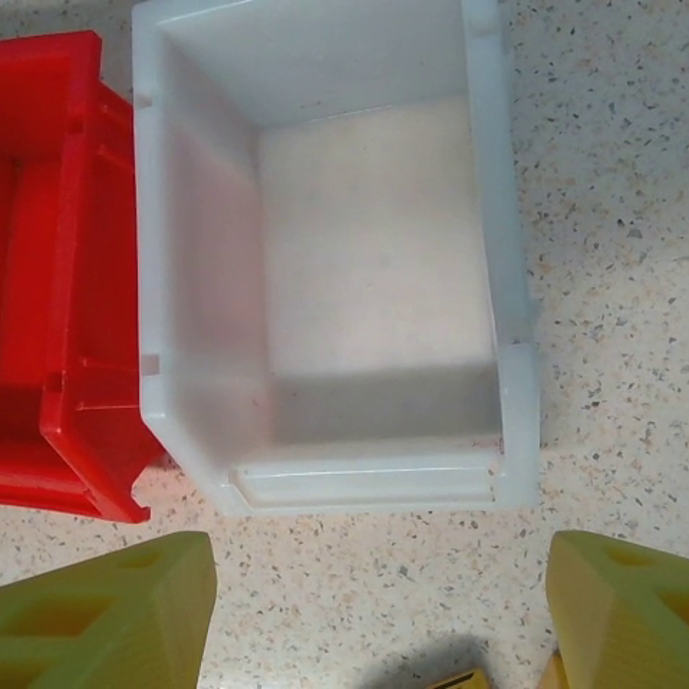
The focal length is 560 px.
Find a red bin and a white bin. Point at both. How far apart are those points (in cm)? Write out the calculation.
Red bin: pixel (26, 419), depth ~ 27.2 cm
White bin: pixel (335, 323), depth ~ 24.6 cm
Offset in the image plane ~ 15.9 cm
Depth offset = 27.2 - 24.6 = 2.6 cm
Distance = sqrt(offset in the image plane**2 + depth offset**2) = sqrt(15.9**2 + 2.6**2) = 16.1 cm
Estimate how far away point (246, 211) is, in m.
0.243
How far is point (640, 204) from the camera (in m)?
0.222
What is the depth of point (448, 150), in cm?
24.1
